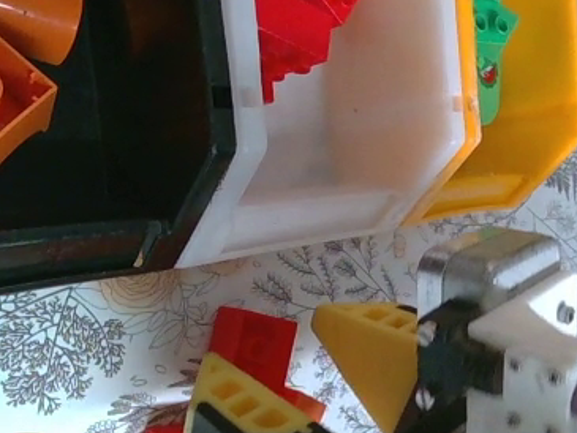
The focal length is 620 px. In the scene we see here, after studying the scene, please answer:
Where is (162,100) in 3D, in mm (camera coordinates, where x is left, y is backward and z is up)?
(42, -210, 39)

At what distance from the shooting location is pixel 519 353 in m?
0.139

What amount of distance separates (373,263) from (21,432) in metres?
0.195

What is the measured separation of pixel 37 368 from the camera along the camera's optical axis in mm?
231

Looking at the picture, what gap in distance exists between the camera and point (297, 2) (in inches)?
9.29

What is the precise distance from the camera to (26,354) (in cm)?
22.9

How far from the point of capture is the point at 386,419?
0.255 m

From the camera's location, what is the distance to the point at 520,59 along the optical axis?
36.1cm

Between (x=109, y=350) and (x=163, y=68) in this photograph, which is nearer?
(x=163, y=68)

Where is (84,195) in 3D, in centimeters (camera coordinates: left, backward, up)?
(7.8, -24.1, 0.8)

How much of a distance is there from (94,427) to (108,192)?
0.093m

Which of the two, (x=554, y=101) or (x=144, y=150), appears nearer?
(x=144, y=150)

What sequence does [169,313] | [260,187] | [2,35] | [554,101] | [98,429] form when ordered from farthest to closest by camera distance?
[554,101] > [260,187] > [169,313] > [98,429] > [2,35]

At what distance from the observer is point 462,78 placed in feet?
0.875

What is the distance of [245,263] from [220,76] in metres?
0.118

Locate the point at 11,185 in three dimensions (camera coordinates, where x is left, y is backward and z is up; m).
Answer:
(0.099, -0.225, 0.011)

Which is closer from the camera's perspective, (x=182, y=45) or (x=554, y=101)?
(x=182, y=45)

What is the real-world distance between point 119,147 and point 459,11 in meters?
0.154

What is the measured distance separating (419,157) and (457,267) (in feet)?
0.434

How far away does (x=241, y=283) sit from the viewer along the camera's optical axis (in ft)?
0.947

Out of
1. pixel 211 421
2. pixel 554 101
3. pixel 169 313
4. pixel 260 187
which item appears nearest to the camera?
pixel 211 421

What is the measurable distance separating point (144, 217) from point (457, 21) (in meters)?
0.157

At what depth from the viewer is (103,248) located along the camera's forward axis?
20.7cm
